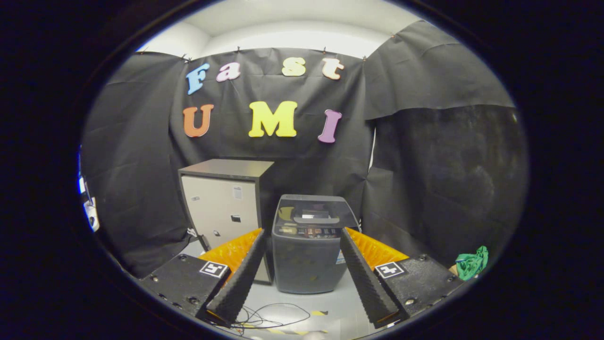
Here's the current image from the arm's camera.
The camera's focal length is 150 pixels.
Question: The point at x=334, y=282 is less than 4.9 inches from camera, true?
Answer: no

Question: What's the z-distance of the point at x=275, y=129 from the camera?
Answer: 24 inches

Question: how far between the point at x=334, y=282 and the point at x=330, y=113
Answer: 28 inches

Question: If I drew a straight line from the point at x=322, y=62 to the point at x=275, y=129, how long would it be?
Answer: 18 inches

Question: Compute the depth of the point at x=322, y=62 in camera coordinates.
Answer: 21 inches

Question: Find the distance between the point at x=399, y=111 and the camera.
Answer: 21 inches

